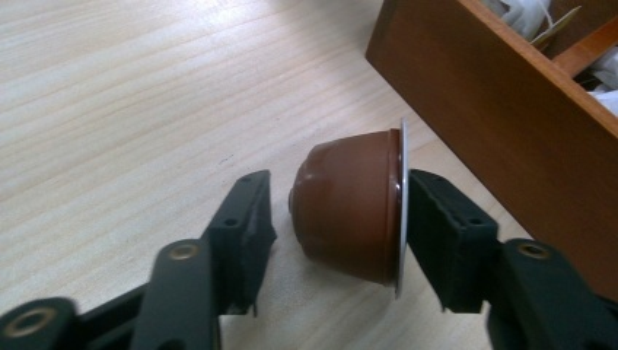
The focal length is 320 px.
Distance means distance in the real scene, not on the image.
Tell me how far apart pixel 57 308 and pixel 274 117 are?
99 mm

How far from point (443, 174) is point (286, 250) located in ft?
0.24

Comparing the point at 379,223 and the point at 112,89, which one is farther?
the point at 112,89

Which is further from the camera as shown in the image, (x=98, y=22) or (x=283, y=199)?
(x=98, y=22)

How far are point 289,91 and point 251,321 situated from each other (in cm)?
9.4

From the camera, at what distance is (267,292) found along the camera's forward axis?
10.7 centimetres

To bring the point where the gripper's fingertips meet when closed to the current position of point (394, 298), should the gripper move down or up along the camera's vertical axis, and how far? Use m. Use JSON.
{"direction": "down", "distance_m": 0.036}

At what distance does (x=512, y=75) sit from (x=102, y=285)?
148 mm

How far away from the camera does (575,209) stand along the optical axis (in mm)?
106

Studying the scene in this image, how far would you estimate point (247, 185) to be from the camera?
8.8 cm

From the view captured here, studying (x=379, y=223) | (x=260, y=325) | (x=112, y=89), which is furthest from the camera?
(x=112, y=89)

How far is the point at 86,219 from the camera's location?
10.8 centimetres

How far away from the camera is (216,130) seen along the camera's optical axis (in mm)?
129

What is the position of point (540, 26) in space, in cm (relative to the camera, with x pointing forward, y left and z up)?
(11.6, -8.6, 5.5)

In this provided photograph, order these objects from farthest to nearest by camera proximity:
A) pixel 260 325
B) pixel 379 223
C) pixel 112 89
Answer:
pixel 112 89
pixel 260 325
pixel 379 223

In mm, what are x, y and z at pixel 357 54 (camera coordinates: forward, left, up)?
(156, -24, 60)

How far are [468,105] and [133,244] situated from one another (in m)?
0.13

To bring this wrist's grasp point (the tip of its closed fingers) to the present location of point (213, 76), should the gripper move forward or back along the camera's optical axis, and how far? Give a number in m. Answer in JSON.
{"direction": "forward", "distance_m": 0.026}

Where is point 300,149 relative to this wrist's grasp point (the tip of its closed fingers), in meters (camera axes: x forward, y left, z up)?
(0.017, 0.013, 0.018)

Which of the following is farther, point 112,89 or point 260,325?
point 112,89

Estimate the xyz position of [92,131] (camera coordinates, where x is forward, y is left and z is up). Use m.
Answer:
(0.122, 0.084, 0.017)

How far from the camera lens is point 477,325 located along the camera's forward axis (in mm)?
111

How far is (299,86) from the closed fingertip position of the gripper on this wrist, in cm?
5.8

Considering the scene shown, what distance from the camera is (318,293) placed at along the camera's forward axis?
10.8 centimetres

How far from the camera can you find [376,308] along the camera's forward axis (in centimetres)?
10.9

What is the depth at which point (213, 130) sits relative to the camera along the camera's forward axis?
0.13m

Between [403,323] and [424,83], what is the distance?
94mm
